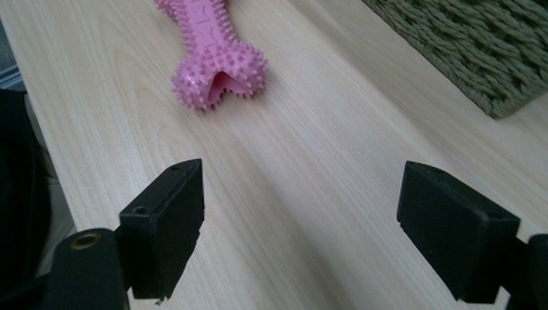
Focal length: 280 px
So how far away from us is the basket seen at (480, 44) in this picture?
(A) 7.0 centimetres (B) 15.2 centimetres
B
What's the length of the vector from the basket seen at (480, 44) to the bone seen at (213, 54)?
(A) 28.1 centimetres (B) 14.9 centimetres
B
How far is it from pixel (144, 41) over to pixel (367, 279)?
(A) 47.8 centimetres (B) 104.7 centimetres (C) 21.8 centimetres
C
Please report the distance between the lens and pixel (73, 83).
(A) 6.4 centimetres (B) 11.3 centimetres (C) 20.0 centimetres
C
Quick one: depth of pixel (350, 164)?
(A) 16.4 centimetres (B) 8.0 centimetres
A
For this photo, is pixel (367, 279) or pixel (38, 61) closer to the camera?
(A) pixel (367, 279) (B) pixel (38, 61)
A
